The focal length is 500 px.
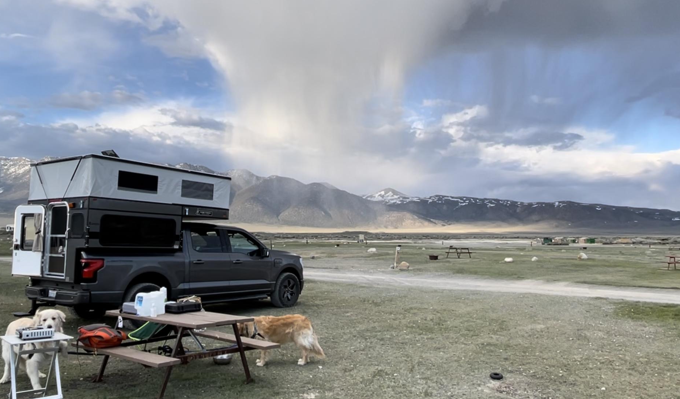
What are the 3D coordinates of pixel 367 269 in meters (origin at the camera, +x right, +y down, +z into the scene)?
(1.40, 3.58, 25.77)

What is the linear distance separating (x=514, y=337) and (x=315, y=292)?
23.7 ft

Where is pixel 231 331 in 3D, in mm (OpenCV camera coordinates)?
(-1986, 2423, 9235)

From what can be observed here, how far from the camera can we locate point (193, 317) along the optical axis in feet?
19.5

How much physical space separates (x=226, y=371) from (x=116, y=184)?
4578 mm

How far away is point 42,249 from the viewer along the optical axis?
9190 mm

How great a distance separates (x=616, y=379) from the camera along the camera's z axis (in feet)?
21.7

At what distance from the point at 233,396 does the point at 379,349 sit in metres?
2.96

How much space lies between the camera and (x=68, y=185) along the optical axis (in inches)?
365

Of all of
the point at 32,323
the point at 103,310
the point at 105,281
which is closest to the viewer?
the point at 32,323

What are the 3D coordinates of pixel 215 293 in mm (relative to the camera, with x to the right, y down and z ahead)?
(-2597, 1967, 10444)

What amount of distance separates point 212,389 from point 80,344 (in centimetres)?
287

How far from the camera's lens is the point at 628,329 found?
10018mm

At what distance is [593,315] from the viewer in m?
11.5

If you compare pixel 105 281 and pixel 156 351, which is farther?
pixel 105 281

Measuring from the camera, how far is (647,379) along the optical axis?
21.7ft

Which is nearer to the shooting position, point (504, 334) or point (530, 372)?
point (530, 372)

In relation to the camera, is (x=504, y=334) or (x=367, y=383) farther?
(x=504, y=334)

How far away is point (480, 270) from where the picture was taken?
81.9 feet

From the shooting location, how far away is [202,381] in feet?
20.1

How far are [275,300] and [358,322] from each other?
8.11ft

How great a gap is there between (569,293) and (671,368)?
29.5 feet

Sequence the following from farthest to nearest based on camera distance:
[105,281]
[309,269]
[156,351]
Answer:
1. [309,269]
2. [105,281]
3. [156,351]
